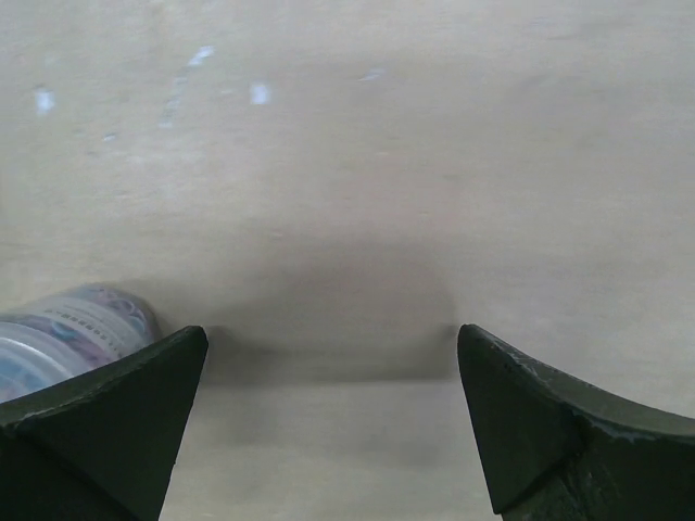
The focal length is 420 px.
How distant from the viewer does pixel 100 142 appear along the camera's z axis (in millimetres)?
140

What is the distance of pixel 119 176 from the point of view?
14.3cm

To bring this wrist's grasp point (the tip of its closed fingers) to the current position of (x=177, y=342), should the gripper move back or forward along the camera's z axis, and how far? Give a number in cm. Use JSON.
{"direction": "back", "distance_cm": 2.5}

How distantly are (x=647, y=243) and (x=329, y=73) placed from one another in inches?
4.97

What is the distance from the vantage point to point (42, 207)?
0.477ft

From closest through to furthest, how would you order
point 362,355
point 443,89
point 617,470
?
point 617,470
point 443,89
point 362,355

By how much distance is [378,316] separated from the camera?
15.6cm

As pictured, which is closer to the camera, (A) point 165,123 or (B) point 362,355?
(A) point 165,123

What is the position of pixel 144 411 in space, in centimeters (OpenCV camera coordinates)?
(-5.1, 3.6, 10.3)

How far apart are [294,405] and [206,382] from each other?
3.5 centimetres

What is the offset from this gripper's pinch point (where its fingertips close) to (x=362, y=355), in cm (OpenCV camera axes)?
(1.2, 1.0, 1.1)

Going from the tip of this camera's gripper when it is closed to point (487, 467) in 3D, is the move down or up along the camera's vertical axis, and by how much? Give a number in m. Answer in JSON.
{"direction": "down", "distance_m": 0.032}

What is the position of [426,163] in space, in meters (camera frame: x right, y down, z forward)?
(0.025, -0.034, 0.143)

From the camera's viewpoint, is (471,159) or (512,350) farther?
(471,159)

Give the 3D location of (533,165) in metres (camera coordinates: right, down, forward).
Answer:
(0.062, -0.034, 0.143)

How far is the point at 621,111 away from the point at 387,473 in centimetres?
16.0

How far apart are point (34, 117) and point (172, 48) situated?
0.172 ft

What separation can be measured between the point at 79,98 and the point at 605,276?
0.628ft

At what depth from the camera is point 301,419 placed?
0.544ft

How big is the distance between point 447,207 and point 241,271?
76mm

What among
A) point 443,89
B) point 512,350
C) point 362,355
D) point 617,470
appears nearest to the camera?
point 617,470

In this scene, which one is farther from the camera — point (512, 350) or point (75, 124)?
point (75, 124)

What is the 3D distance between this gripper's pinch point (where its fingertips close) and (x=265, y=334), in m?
0.026

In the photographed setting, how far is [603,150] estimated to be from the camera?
142 millimetres

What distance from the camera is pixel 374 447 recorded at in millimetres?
169

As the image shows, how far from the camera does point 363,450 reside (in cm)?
16.9

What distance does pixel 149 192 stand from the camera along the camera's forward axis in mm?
144
